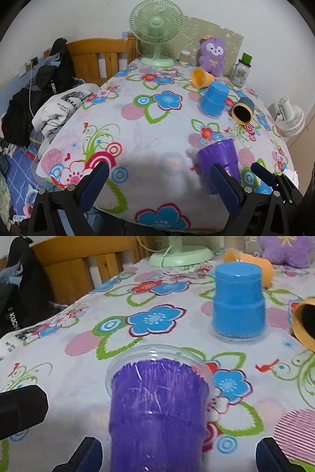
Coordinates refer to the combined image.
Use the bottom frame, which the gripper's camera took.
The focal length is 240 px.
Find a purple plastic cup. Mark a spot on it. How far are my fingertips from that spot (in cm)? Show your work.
Where the fingertips would meet: pixel (180, 444), depth: about 12.9 cm
Purple plastic cup: pixel (156, 427), depth: about 12.2 cm
Ahead = object depth - fingertip depth = 12.2 - 12.9 = -0.7 cm
Right of the fingertips: about -1.3 cm
Down from the fingertips: about -1.1 cm
Total distance = sqrt(ahead^2 + right^2 + down^2) = sqrt((-0.7)^2 + (-1.3)^2 + (-1.1)^2) = 1.8 cm
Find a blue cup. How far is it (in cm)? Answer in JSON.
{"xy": [237, 302], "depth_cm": 23.8}
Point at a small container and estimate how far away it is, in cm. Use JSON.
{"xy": [233, 238], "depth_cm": 54.2}
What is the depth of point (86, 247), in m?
0.727
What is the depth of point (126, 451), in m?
0.119
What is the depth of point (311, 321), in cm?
25.4
